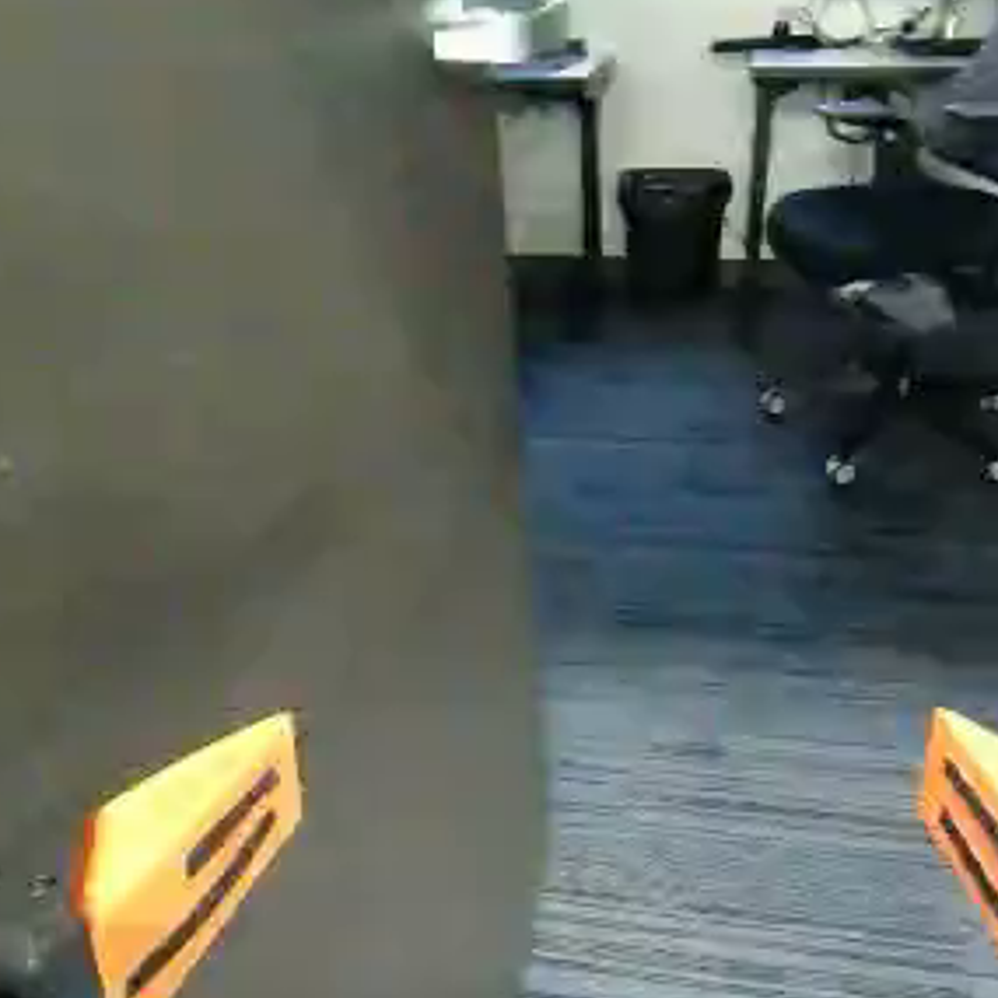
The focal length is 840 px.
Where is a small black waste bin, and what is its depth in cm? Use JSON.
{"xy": [674, 204], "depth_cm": 268.7}
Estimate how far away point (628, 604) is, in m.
1.606
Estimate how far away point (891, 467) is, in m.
1.974
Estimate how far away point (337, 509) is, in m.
0.426
